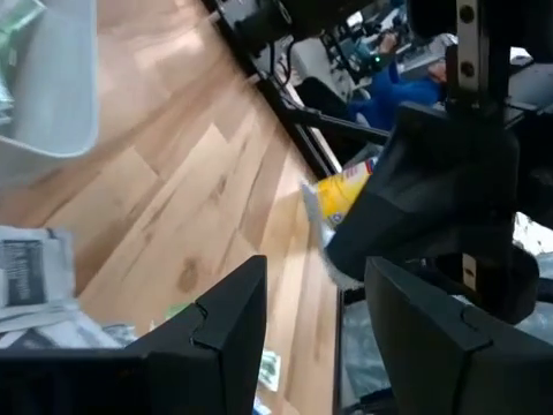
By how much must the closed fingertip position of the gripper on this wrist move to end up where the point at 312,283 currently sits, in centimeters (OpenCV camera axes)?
(3.7, 8.2, 39.8)

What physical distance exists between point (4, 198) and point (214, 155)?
0.226 meters

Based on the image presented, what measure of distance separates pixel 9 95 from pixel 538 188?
28.0cm

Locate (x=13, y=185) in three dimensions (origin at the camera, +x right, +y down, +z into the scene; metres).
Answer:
(-0.125, -0.011, 0.179)

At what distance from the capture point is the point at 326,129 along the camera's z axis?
604 mm

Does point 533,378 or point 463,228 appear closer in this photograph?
point 533,378

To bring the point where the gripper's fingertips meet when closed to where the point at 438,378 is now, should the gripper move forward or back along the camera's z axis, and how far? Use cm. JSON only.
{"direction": "back", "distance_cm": 4.3}

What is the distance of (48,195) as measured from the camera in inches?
9.55

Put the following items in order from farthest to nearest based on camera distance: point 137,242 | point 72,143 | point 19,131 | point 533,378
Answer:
point 137,242 → point 19,131 → point 72,143 → point 533,378

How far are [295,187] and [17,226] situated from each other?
1.302ft

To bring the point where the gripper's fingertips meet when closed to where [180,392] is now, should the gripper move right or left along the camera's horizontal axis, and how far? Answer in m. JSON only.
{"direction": "left", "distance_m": 0.023}

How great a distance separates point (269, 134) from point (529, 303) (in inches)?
16.65

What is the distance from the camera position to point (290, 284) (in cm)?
45.8

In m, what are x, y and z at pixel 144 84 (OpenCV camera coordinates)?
(-0.127, -0.118, 0.361)

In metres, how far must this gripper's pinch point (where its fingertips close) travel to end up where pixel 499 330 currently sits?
0.053

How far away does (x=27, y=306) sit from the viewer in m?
0.202

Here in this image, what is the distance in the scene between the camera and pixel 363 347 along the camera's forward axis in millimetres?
1874

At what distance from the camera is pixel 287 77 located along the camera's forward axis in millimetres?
624

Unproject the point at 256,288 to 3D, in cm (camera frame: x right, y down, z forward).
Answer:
(-0.4, 1.8, 8.4)

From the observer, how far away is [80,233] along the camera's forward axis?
0.251 m

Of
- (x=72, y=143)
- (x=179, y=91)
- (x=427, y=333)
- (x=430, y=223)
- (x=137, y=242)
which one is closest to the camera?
(x=427, y=333)

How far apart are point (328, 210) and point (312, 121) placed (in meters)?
0.145

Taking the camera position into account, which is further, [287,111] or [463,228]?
[287,111]

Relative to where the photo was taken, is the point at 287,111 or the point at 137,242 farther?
the point at 287,111

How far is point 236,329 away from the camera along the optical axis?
0.066 metres

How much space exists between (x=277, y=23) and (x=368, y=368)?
5.286ft

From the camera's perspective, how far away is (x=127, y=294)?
0.866 ft
